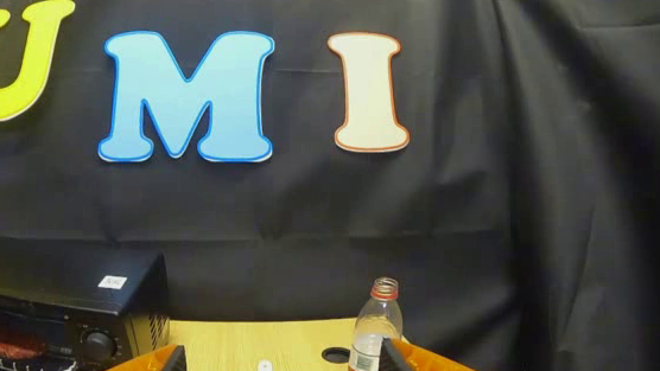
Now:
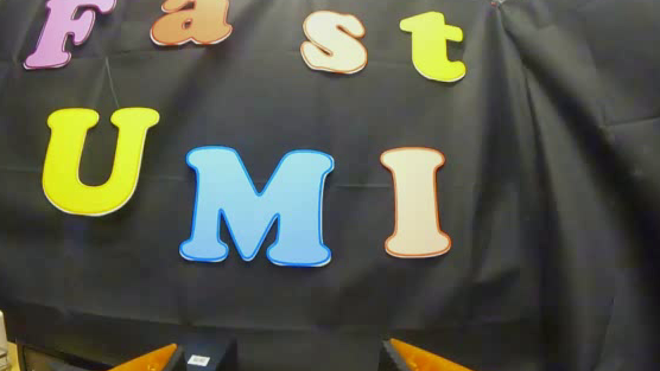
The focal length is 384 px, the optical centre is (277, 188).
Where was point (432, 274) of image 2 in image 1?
[390, 172]
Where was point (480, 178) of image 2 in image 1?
[440, 70]
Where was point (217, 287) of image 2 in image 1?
[143, 193]
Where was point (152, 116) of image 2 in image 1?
[67, 6]
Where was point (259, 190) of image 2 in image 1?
[187, 75]
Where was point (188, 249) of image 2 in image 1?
[107, 149]
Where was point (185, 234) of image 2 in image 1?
[104, 131]
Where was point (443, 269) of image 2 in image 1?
[402, 167]
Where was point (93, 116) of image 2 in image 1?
[3, 15]
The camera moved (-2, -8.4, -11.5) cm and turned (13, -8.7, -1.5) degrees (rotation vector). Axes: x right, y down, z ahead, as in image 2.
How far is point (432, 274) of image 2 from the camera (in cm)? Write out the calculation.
In image 1: (390, 172)
Lens distortion: too large to triangulate
Estimated depth ~ 80.0 cm
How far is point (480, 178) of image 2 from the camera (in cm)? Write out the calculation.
In image 1: (440, 70)
Lens distortion: too large to triangulate
Estimated depth ~ 85.9 cm
